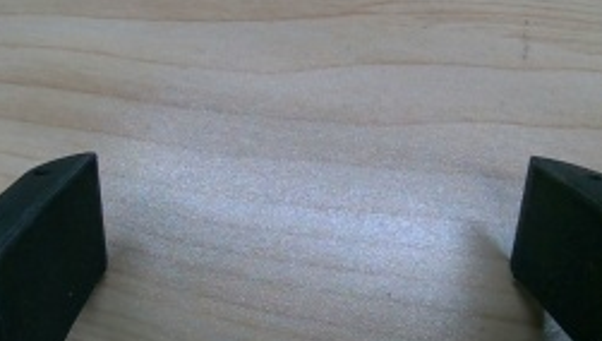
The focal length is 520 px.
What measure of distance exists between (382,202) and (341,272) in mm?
11

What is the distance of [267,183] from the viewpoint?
69mm

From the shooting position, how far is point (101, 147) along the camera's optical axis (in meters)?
0.069

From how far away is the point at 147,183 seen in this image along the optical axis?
67 mm

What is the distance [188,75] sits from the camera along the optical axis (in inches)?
2.96

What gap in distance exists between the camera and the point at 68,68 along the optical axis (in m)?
0.074

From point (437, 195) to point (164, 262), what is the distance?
3.6 cm

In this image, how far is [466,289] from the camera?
65 millimetres

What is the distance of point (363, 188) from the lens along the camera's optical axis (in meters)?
0.070

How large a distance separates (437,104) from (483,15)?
0.067 feet

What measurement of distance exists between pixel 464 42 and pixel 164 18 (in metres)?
0.047

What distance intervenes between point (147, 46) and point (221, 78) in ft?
0.042

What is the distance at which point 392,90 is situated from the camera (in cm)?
7.7

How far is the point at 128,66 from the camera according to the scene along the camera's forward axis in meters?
0.075

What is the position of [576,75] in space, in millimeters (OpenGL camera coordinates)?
(42, 15, -82)

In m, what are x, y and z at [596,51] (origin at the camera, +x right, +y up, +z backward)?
(0.046, 0.019, -0.084)

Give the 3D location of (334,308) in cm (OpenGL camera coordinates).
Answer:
(0.4, -1.6, -6.2)

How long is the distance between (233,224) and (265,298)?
1.0 centimetres
